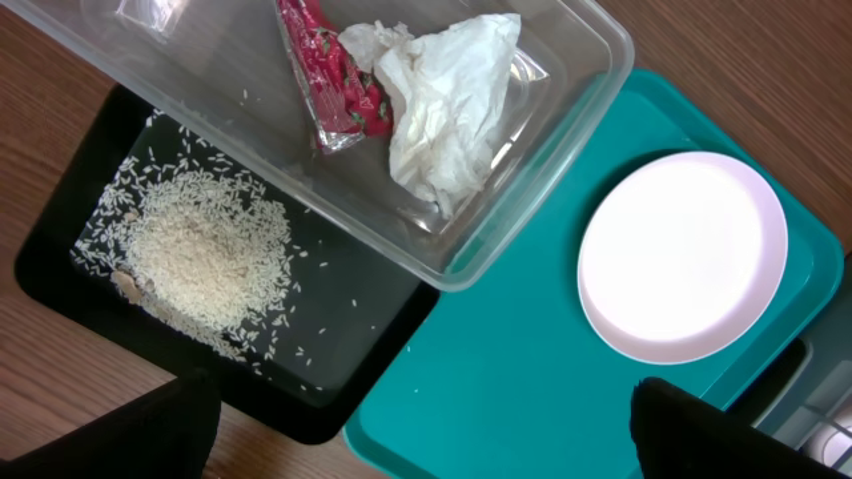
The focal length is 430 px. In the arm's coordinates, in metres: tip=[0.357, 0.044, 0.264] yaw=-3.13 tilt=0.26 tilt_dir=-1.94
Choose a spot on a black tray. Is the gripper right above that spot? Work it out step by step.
Black tray: pixel (309, 418)
Spot straight below the gripper: (394, 213)
Offset right in the picture ≈ -0.077 m
Offset up in the picture ≈ -0.184 m
Picture right, in the arm's axes = (cos(yaw), sin(yaw)) = (cos(-3.13), sin(-3.13)) = (-1.000, -0.012)
Picture up, in the arm's axes = (-sin(yaw), cos(yaw)) = (0.012, -1.000)
Move = offset right × picture right + offset up × picture up = -0.077 × (-1.000, -0.012) + (-0.184) × (0.012, -1.000) = (0.075, 0.185) m
Goal = tip + move = (0.357, 0.044) + (0.075, 0.185) = (0.432, 0.229) m
Distance to move = √(0.075² + 0.185²) = 0.200 m
Lined up (within 0.02 m)? 0.200 ≥ 0.02, so no
